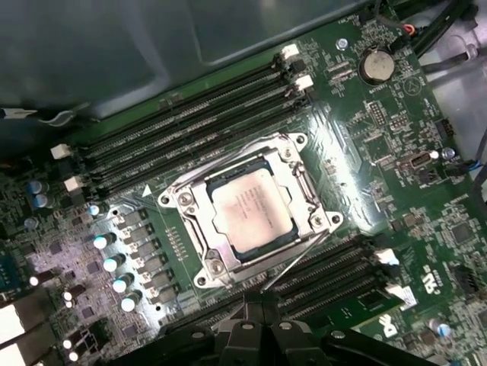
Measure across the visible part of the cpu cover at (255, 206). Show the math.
Physical span ≈ 8.4 cm
Endpoints: (190, 237), (312, 181)
Span in the image = √((312 − 190)² + (237 − 181)²) = 134 px
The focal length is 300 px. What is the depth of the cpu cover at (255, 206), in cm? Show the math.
Distance from the camera = focal length × physical span / span in the image = 300 × 8.4 / 134 = 18.8 cm
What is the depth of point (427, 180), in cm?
19.7
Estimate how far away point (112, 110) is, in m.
0.19
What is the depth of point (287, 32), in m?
0.19
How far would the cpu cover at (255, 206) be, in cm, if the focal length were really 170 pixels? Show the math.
Distance from the camera = focal length × physical span / span in the image = 170 × 8.4 / 134 = 10.7 cm
